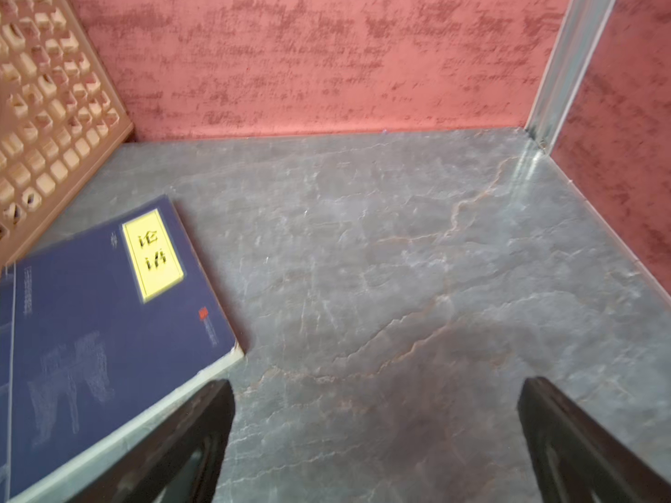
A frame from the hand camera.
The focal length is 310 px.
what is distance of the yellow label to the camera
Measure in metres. 0.264 m
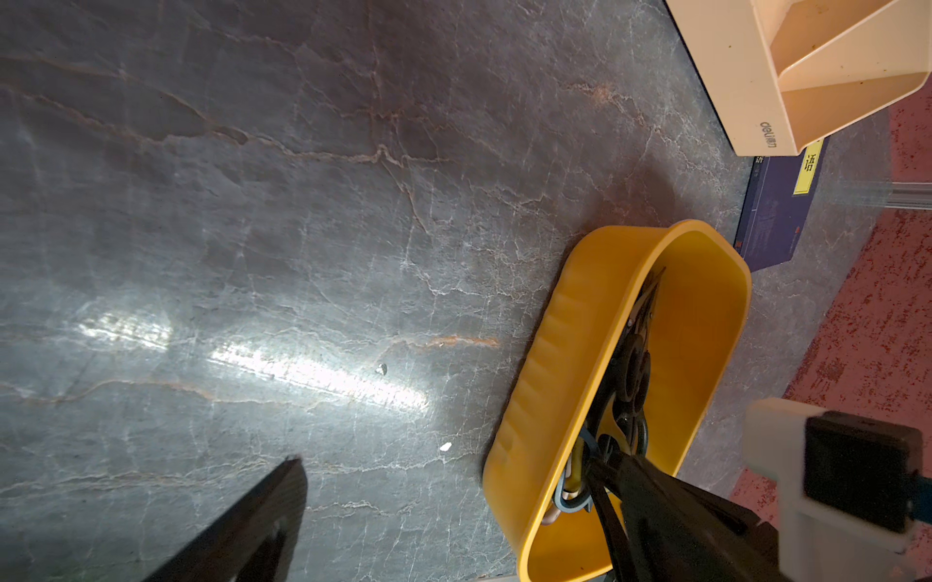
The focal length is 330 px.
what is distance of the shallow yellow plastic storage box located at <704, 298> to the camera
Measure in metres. 0.271 m
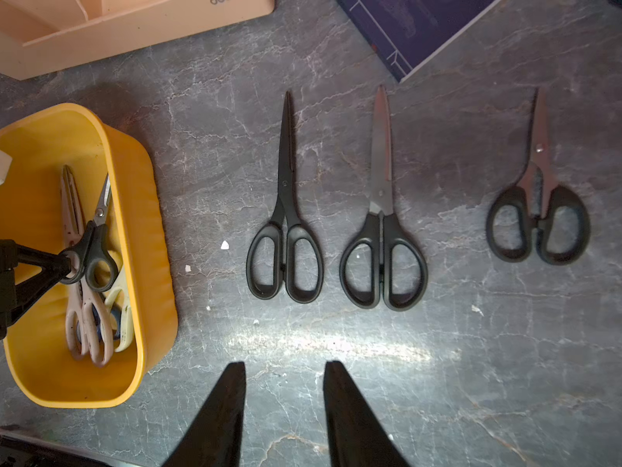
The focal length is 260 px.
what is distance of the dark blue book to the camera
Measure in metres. 0.201 m
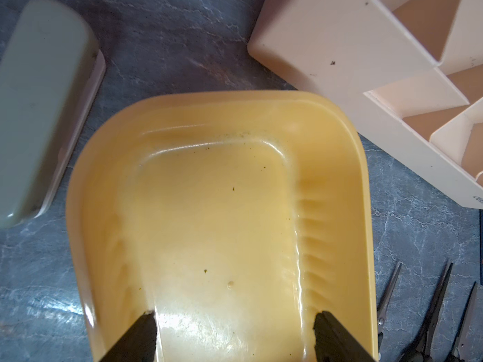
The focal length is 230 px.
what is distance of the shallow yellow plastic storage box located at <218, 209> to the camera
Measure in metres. 0.182 m
